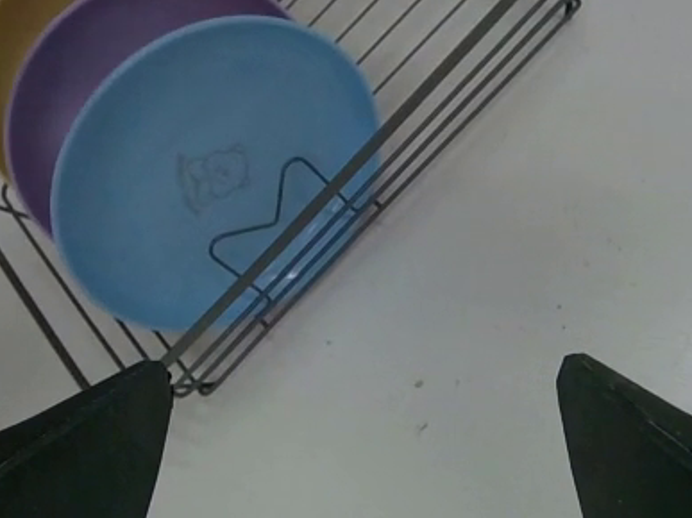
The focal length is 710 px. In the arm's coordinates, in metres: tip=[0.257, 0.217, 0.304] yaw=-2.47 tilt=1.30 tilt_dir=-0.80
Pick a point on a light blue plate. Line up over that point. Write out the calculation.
Light blue plate: pixel (217, 168)
Spot straight below the gripper: (550, 503)
Gap right in the picture ≈ -0.153 m
Gap up in the picture ≈ 0.176 m
Picture right, in the arm's axes = (cos(yaw), sin(yaw)) = (cos(-2.47), sin(-2.47)) = (-0.783, -0.622)
Picture up, in the arm's axes = (-sin(yaw), cos(yaw)) = (0.622, -0.783)
Move = gap right · picture right + gap up · picture up = -0.153 · (-0.783, -0.622) + 0.176 · (0.622, -0.783) = (0.229, -0.043) m
Target = tip + move = (0.257, 0.217) + (0.229, -0.043) = (0.486, 0.174) m
Length of the move = √(0.229² + (-0.043)²) = 0.233 m
Lined up before moving (within 0.02 m)? 0.233 ≥ 0.02, so no
